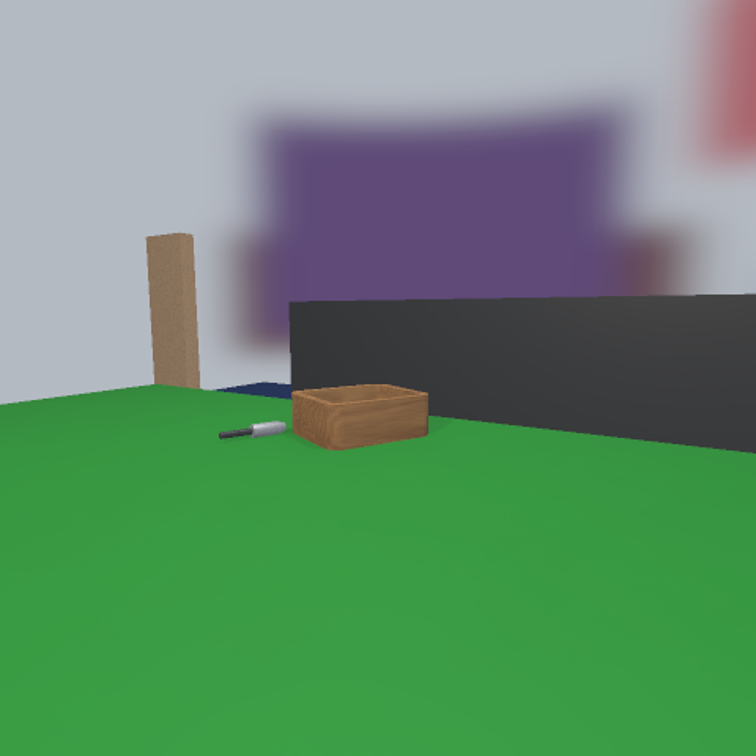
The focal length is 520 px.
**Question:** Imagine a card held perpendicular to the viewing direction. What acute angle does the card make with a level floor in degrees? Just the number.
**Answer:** 83

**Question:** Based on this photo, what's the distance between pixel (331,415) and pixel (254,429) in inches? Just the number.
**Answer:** 3.4

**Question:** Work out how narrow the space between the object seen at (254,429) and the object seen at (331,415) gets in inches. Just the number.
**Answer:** 0.3

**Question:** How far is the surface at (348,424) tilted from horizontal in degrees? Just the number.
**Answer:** 90

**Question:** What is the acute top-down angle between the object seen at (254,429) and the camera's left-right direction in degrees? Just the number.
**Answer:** 35

